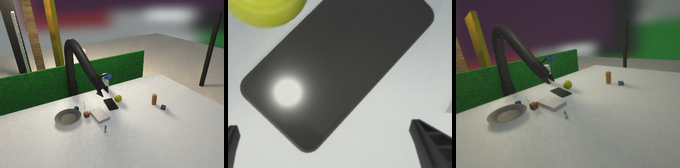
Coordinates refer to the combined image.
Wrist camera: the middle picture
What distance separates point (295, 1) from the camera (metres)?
Roughly 0.141 m.
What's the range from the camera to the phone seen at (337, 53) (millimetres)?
It's roughly 179 mm from the lens.
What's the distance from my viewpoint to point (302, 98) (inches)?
Point (302, 98) sits about 6.7 in away.
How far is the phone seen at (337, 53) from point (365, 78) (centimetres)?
Best guess: 2.6 cm.
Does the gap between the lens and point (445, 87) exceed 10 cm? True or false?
True.
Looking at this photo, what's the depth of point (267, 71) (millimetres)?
Roughly 166 mm.
